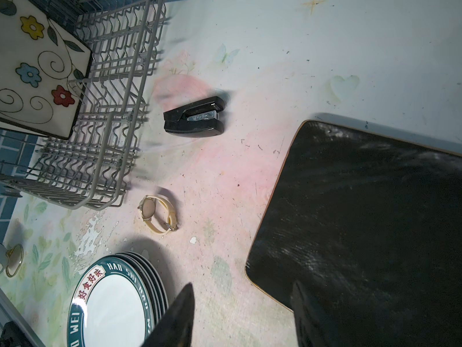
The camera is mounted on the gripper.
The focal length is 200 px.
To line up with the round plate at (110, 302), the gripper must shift left.
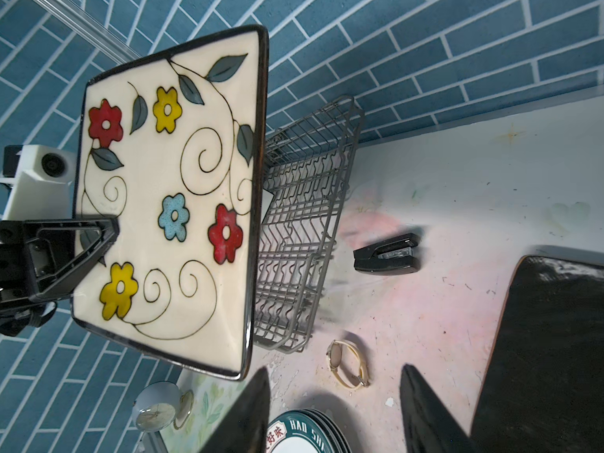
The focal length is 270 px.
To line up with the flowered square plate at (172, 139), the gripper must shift left.
